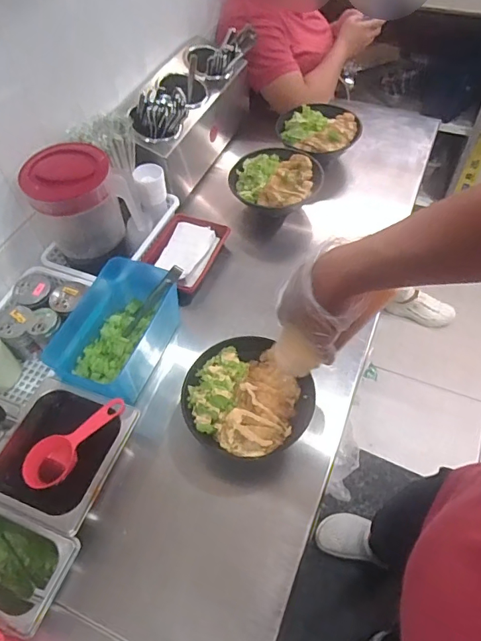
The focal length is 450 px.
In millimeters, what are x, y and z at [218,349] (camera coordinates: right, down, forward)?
(-33, 43, 677)

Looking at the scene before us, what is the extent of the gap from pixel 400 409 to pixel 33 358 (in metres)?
1.182

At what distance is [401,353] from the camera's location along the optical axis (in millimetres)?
1609

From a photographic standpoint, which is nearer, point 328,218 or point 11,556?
point 11,556

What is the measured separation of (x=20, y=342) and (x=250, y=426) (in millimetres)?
395

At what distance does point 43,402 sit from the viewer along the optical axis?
65.0 cm

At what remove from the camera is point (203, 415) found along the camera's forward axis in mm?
623

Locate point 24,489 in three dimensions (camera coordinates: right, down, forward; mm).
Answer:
(-285, 223, 596)

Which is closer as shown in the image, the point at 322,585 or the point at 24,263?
the point at 24,263

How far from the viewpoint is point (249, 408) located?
62.2cm

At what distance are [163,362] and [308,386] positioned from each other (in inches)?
9.95

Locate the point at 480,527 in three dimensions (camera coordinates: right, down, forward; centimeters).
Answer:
(15.9, 13.7, 30.0)

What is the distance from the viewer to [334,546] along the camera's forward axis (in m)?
1.223

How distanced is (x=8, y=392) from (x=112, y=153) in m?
0.426

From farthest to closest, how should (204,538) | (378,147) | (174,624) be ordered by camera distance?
(378,147) > (204,538) > (174,624)

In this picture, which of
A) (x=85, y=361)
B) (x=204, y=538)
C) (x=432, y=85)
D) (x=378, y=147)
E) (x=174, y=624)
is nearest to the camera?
(x=174, y=624)

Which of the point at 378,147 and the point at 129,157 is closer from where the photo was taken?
the point at 129,157

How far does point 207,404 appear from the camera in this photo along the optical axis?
2.043 ft

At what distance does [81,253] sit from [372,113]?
78.8cm

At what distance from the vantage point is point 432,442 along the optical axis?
144.4 centimetres

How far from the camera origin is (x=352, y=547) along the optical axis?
119.9 centimetres

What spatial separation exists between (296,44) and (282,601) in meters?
1.173

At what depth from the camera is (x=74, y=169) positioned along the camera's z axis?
70.5cm
